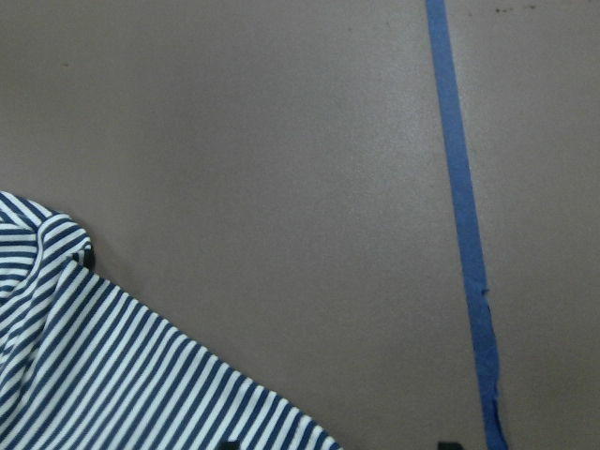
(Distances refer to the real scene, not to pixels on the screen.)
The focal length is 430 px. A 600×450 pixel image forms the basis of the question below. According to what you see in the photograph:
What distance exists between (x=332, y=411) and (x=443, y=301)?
69 millimetres

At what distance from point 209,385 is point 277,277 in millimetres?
57

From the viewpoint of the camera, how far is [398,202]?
211 mm

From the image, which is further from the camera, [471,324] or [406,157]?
[406,157]

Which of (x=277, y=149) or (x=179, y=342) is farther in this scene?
(x=277, y=149)

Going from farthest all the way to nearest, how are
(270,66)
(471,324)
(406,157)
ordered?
1. (270,66)
2. (406,157)
3. (471,324)

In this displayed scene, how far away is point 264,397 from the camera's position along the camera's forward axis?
190 mm

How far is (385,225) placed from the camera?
0.685 ft

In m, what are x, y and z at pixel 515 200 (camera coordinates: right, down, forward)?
(0.101, -0.011, 0.205)

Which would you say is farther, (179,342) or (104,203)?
(104,203)

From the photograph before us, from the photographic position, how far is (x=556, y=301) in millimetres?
190

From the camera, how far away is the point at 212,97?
24.0cm

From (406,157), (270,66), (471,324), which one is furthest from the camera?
(270,66)

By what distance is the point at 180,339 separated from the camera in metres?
0.20

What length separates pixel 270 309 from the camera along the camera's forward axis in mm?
205

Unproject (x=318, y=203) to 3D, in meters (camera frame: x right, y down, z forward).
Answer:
(0.008, -0.010, 0.216)

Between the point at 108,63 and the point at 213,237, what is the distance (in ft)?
0.42

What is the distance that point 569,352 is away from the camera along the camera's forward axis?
18.4 cm

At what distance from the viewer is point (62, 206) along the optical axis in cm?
23.4

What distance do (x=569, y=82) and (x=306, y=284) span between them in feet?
0.55

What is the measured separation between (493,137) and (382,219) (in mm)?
69

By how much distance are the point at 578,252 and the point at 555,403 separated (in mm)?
66

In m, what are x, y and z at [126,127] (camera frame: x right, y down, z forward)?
(-0.098, -0.054, 0.242)
